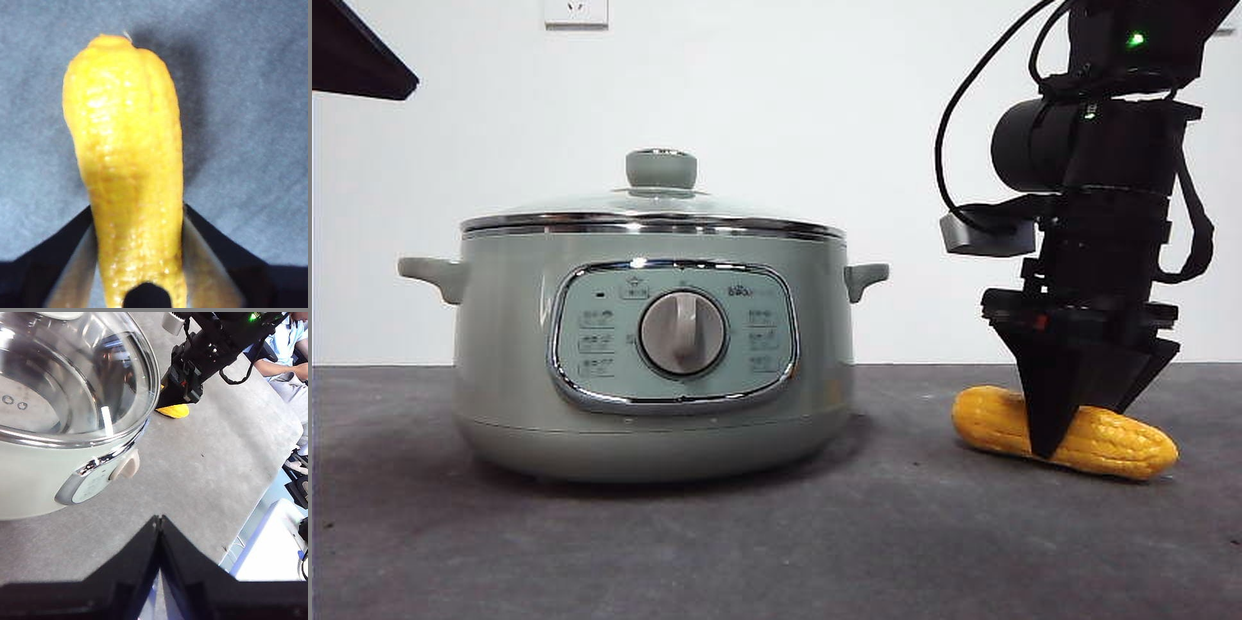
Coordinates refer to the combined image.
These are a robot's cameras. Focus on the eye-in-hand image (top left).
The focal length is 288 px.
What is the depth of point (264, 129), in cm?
13.4
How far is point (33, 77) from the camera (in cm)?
13.0
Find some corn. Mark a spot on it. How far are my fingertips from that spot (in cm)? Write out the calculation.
Where the fingertips would meet: pixel (143, 208), depth ≈ 13.4 cm
Corn: pixel (125, 186), depth ≈ 9.7 cm
Ahead = object depth - fingertip depth = 9.7 - 13.4 = -3.7 cm
Right of the fingertips ≈ -0.6 cm
Down from the fingertips ≈ -1.4 cm
Total distance = sqrt(ahead^2 + right^2 + down^2) = sqrt((-3.7)^2 + (-0.6)^2 + (-1.4)^2) = 4.0 cm
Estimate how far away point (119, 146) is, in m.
0.09
